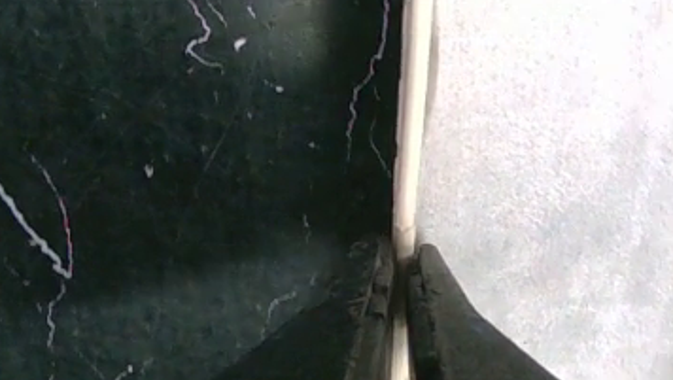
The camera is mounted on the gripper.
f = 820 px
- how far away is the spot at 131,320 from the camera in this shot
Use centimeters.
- 16.9 cm
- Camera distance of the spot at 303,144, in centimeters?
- 15.8 cm
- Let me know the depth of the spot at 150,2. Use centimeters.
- 13.9 cm
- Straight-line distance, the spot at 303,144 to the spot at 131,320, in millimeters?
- 50 mm
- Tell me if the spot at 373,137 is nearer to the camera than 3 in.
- no
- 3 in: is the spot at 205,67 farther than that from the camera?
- yes
